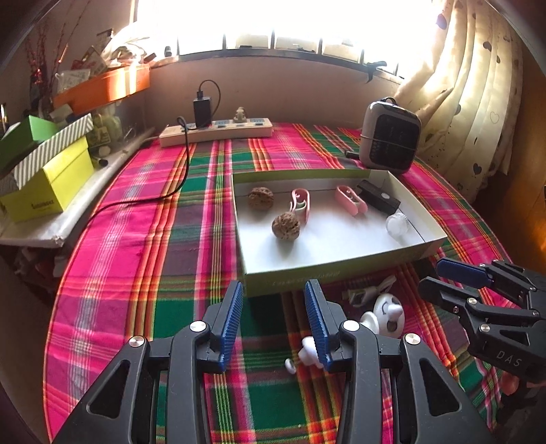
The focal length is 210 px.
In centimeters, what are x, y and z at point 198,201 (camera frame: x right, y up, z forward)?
(-9.7, 4.0, 26.0)

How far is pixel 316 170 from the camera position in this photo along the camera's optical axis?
265 millimetres

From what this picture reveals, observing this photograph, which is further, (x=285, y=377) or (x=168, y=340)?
(x=285, y=377)

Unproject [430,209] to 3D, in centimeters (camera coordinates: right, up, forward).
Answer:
(27.4, 3.9, 28.9)

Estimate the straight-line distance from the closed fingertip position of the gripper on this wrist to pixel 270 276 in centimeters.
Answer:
2.2

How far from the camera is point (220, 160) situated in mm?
343

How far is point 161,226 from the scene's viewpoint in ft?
0.738

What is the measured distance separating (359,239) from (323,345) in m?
0.177

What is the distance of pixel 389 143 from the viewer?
1.028 feet

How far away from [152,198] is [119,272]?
0.119m

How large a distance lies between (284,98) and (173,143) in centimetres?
34.8

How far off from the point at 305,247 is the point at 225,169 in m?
0.189

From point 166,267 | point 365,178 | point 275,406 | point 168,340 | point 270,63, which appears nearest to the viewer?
point 168,340

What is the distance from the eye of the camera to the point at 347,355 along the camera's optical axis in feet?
0.210

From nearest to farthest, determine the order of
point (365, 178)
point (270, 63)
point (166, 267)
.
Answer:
point (166, 267) → point (365, 178) → point (270, 63)

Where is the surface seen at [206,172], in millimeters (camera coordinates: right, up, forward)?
(-104, 94, 310)

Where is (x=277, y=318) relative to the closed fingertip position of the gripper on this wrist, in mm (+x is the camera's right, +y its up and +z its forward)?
(4, -36, 31)

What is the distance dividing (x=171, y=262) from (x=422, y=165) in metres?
0.595

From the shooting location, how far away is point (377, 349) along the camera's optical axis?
6.0cm

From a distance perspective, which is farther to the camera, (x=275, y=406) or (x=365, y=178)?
(x=365, y=178)

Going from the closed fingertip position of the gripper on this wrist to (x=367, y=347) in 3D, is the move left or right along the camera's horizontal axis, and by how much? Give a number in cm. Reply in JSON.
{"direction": "right", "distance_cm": 3.4}

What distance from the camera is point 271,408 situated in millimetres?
110

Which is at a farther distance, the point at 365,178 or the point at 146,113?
the point at 146,113

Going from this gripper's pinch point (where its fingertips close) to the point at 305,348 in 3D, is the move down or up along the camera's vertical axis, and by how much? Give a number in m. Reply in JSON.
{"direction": "down", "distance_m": 0.043}

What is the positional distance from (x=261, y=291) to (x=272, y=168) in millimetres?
219

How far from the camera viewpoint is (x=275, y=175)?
257 mm

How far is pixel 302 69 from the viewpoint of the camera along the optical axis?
469 millimetres
